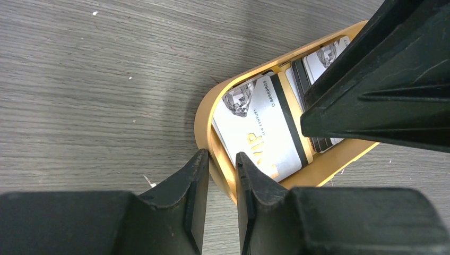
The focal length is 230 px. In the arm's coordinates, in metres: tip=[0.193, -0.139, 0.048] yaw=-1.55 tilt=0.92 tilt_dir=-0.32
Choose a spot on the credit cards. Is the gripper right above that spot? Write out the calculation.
Credit cards: pixel (260, 127)
Spot straight below the gripper: (221, 156)
Gap right in the image ≈ 0.043 m
Gap up in the image ≈ 0.018 m
Image right, in the arm's axes = (cos(yaw), sin(yaw)) = (cos(-1.55), sin(-1.55)) = (0.021, -1.000)
Image up, in the arm's axes = (-sin(yaw), cos(yaw)) = (1.000, 0.021)
Move = gap right * image right + gap up * image up = 0.043 * (0.021, -1.000) + 0.018 * (1.000, 0.021) = (0.019, -0.043) m
Target = tip + move = (0.193, -0.139) + (0.019, -0.043) = (0.212, -0.182) m
Length of the move = sqrt(0.019^2 + (-0.043)^2) = 0.047 m
Lined up (within 0.02 m)? 0.047 >= 0.02, so no
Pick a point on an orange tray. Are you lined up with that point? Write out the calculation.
Orange tray: pixel (204, 115)
Spot straight below the gripper: (221, 156)
Gap right in the image ≈ -0.009 m
Gap up in the image ≈ 0.027 m
Image right, in the arm's axes = (cos(yaw), sin(yaw)) = (cos(-1.55), sin(-1.55)) = (0.021, -1.000)
Image up, in the arm's axes = (-sin(yaw), cos(yaw)) = (1.000, 0.021)
Move = gap right * image right + gap up * image up = -0.009 * (0.021, -1.000) + 0.027 * (1.000, 0.021) = (0.027, 0.010) m
Target = tip + move = (0.193, -0.139) + (0.027, 0.010) = (0.220, -0.129) m
Length of the move = sqrt(0.027^2 + 0.010^2) = 0.029 m
Lined up (within 0.02 m)? 0.029 >= 0.02, so no
